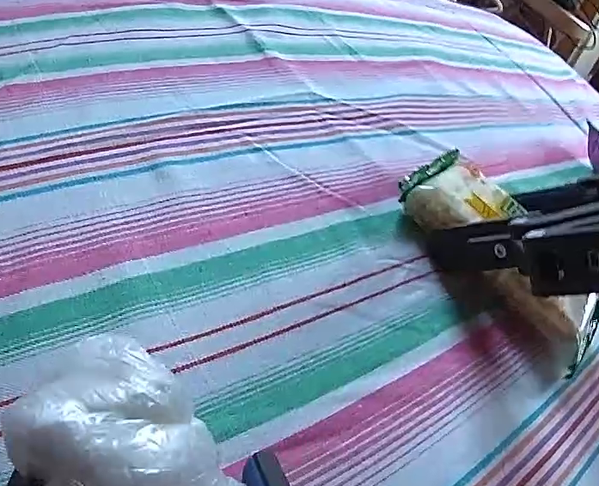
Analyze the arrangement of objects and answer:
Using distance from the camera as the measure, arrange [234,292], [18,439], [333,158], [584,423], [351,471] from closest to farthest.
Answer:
[18,439], [351,471], [234,292], [584,423], [333,158]

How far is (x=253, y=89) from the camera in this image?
258 millimetres

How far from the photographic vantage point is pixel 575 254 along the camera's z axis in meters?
0.150

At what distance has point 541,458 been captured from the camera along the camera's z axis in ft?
0.555

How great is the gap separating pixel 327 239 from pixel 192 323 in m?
0.070

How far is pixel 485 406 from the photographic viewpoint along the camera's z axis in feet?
0.572

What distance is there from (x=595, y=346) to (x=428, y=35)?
30.7cm

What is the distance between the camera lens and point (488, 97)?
390mm

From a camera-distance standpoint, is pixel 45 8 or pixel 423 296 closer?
pixel 423 296

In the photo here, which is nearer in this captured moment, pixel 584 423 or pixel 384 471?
pixel 384 471

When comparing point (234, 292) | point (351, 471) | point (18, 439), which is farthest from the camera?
point (234, 292)

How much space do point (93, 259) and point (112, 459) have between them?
0.086 m

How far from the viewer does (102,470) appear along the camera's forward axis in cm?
7.8

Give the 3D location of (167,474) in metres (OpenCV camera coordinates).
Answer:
(-0.021, 0.039, 0.081)

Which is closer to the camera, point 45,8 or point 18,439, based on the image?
point 18,439

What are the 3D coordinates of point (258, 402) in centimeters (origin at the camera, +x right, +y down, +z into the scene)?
(-1.1, 4.4, 14.2)

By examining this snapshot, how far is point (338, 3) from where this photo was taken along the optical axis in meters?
0.403

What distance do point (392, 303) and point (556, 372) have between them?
85 mm

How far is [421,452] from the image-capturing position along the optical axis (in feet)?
0.497

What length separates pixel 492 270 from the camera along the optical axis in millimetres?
217

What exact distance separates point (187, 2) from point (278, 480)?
0.985 ft

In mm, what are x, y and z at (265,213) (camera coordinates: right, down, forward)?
(-13, -11, 198)
